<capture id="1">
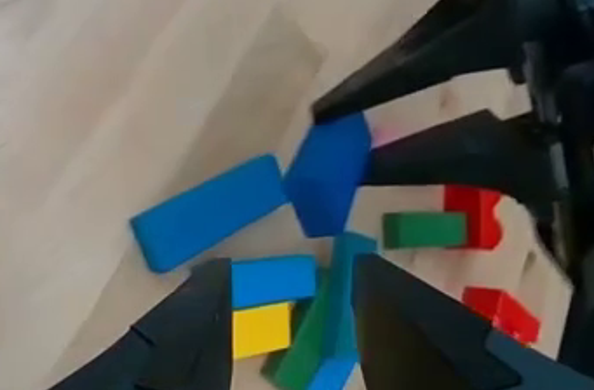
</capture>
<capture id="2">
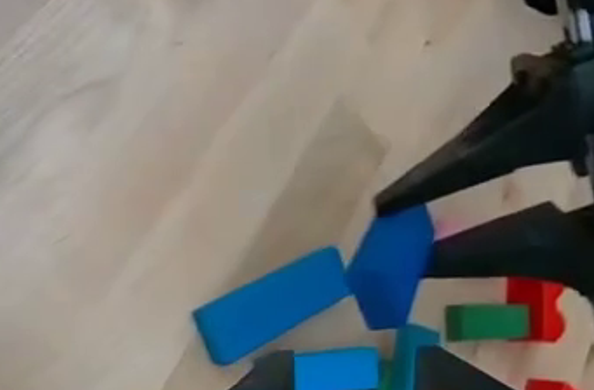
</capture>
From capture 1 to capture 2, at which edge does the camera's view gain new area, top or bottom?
top
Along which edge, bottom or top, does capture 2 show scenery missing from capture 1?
top
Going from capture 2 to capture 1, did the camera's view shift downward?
yes
